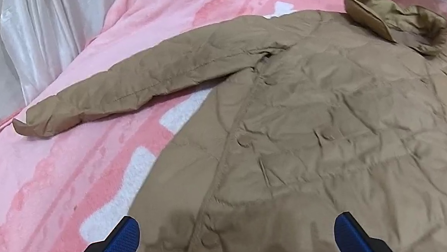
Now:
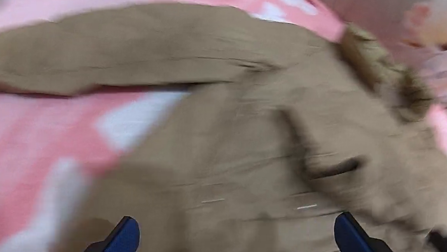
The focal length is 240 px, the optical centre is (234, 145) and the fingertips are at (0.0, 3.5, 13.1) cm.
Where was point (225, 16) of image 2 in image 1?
[238, 23]
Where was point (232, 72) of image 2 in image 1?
[253, 59]
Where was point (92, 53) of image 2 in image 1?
[143, 79]
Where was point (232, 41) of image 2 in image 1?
[247, 39]
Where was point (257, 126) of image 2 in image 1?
[277, 91]
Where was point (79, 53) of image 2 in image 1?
[133, 82]
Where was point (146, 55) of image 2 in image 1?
[184, 68]
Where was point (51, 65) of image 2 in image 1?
[116, 96]
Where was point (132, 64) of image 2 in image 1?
[176, 77]
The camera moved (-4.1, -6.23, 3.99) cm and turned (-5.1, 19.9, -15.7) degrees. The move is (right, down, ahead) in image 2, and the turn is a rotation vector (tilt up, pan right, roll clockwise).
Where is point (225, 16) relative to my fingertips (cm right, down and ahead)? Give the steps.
Same point in image 1: (238, 23)
Lens distortion: too large to triangulate
Depth by eye ≈ 27.4 cm
Right of the camera ≈ -1.2 cm
Down from the camera ≈ -16.5 cm
From the fingertips = (right, down, depth) - fingertips = (-1.2, -16.5, 27.4) - (0.0, 3.5, 13.1) = (-1.2, -20.0, 14.3) cm
If I closed now, would that point be between the fingertips? no
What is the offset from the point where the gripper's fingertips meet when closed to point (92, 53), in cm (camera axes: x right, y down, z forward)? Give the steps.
Same point in image 1: (143, 79)
Lens distortion: too large to triangulate
Depth by eye ≈ 18.2 cm
Right of the camera ≈ -13.3 cm
Down from the camera ≈ -8.6 cm
From the fingertips = (right, down, depth) - fingertips = (-13.3, -8.6, 18.2) - (0.0, 3.5, 13.1) = (-13.3, -12.1, 5.1) cm
If I closed now, would that point be between the fingertips? no
